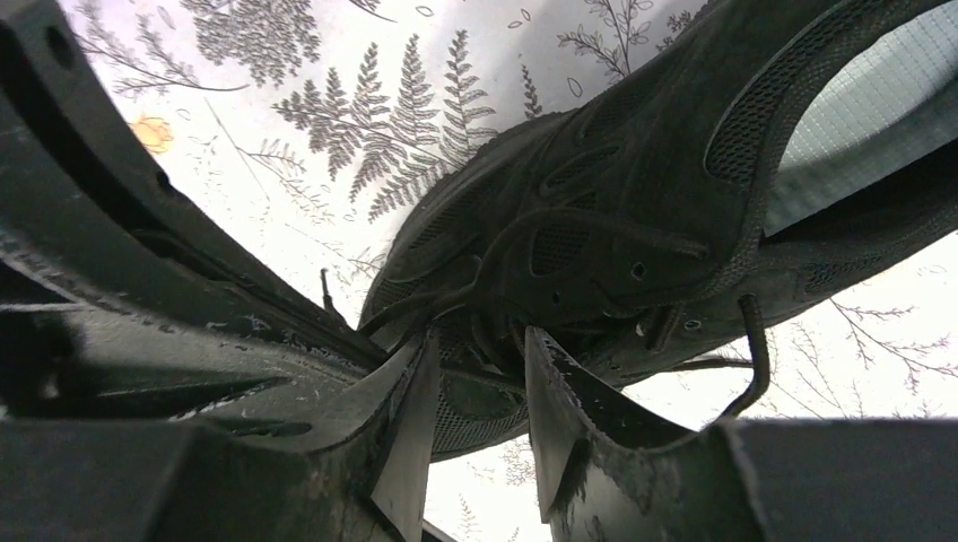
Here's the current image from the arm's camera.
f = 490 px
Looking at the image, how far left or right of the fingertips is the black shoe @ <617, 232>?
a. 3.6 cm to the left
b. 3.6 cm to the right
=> b. 3.6 cm to the right
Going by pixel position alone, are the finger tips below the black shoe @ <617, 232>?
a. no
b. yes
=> b. yes
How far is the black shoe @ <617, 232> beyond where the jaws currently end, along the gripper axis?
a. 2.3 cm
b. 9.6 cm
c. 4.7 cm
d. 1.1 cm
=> d. 1.1 cm
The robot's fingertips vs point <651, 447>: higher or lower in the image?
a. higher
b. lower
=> a. higher
